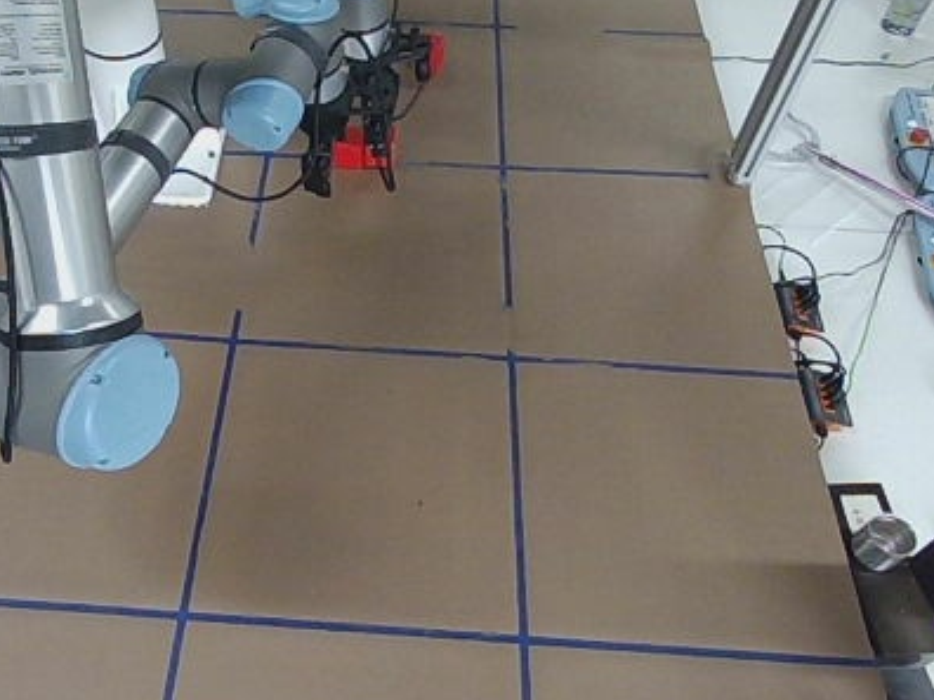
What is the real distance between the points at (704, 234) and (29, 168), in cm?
108.4
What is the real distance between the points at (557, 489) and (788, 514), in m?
0.287
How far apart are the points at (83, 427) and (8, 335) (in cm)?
9.7
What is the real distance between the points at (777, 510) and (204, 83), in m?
0.863
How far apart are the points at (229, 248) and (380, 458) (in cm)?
43.7
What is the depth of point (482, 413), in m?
1.185
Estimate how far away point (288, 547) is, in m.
1.069
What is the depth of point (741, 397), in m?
1.202
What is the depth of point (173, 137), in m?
0.939
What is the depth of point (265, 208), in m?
1.406
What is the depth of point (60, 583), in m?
1.045
